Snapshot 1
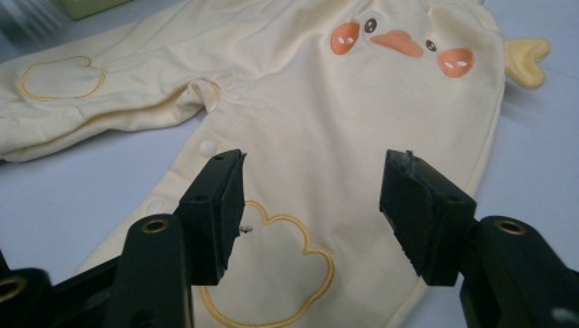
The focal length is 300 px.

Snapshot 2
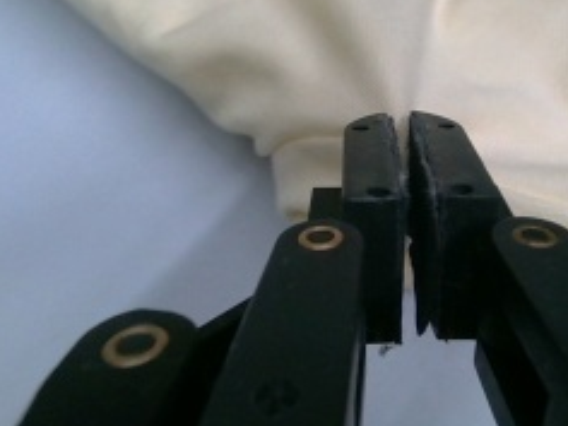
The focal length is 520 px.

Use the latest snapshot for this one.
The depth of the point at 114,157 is 15 cm.
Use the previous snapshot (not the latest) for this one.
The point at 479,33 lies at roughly 22 cm from the camera.
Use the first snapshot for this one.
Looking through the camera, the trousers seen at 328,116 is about 20 cm away.
